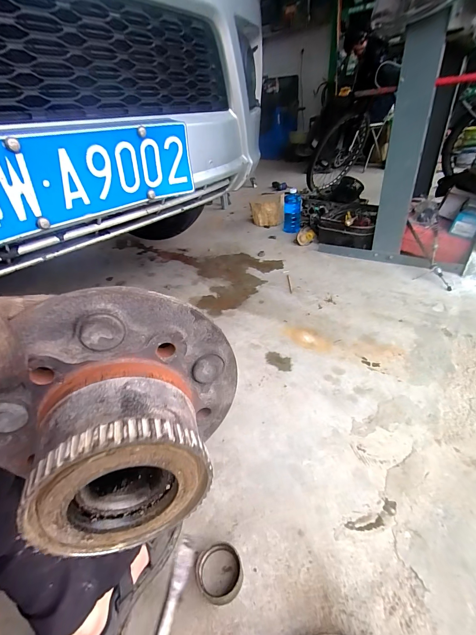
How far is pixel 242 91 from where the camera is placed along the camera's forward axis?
0.819 meters

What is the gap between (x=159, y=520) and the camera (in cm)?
15.8

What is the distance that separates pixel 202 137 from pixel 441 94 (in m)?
1.240

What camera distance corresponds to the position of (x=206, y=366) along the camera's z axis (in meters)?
0.191

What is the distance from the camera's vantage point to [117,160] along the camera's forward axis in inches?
21.22

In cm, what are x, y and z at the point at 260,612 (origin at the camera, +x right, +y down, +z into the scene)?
(3.6, 47.4, 47.1)

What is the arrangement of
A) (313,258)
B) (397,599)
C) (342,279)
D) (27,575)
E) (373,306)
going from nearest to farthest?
1. (27,575)
2. (397,599)
3. (373,306)
4. (342,279)
5. (313,258)

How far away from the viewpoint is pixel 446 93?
51.56 inches

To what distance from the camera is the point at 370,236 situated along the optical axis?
142.3 cm

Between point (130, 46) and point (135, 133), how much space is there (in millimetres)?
152

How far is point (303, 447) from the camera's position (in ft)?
2.267

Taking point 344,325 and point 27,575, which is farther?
point 344,325

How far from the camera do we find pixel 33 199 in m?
0.464

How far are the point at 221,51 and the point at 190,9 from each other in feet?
0.445

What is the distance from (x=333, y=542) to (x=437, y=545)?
182 millimetres

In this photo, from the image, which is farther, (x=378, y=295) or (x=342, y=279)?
(x=342, y=279)

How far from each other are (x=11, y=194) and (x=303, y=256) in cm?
129.2

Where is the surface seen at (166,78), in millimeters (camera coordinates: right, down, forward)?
(-148, -496, 608)

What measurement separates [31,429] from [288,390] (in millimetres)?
726

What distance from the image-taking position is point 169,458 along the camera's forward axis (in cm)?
13.8

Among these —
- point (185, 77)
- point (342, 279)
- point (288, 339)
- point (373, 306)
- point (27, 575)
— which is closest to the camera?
point (27, 575)

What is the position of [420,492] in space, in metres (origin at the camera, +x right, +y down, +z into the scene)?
(0.370, 0.354, 0.594)

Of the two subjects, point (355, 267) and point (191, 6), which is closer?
point (191, 6)
